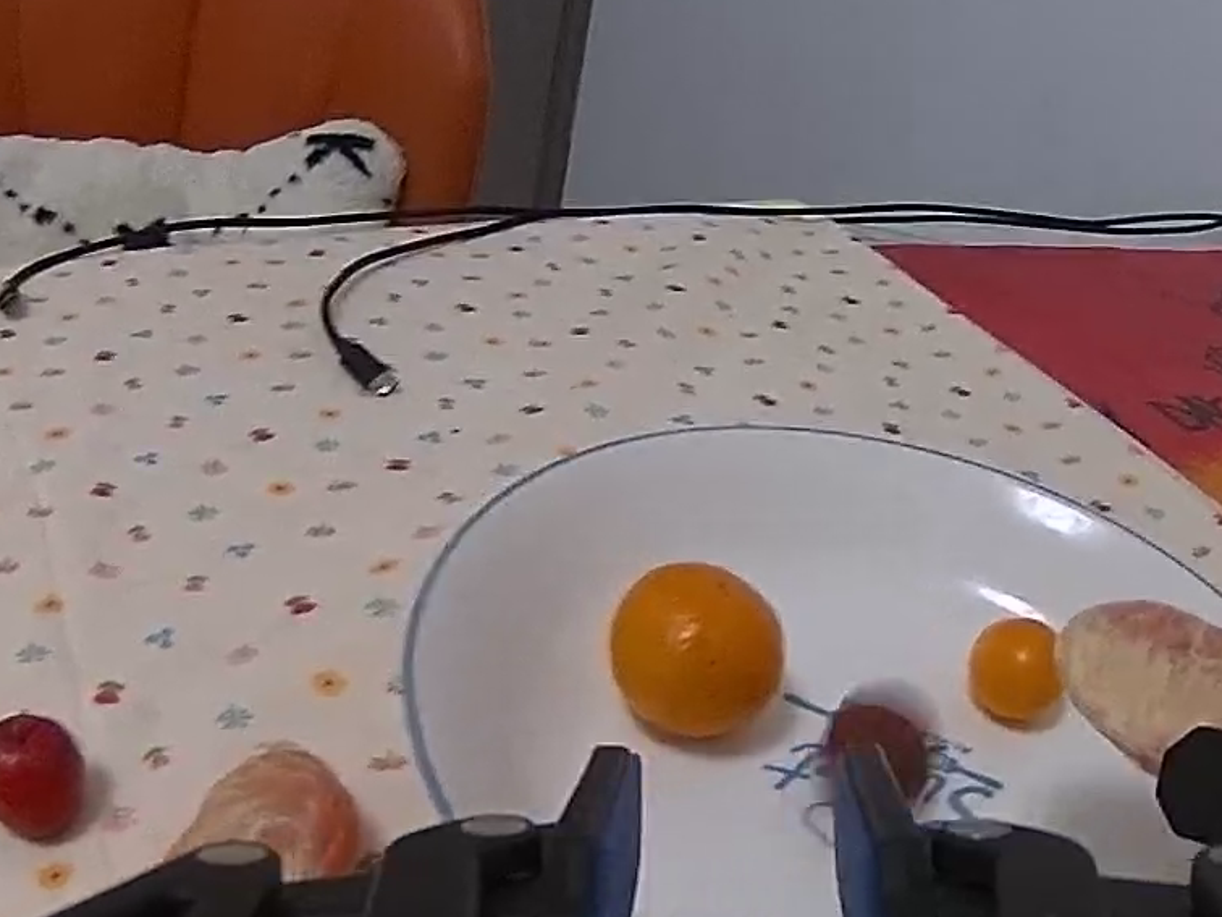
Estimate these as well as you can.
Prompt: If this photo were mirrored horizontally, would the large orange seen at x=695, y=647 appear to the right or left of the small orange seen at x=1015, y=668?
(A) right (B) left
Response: A

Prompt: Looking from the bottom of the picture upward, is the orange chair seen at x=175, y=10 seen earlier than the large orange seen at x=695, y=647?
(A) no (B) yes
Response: A

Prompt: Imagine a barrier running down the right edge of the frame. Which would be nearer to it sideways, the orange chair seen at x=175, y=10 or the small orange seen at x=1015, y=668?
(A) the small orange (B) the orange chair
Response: A

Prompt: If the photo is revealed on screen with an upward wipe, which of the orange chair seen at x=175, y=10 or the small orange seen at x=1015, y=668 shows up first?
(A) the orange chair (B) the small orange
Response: B

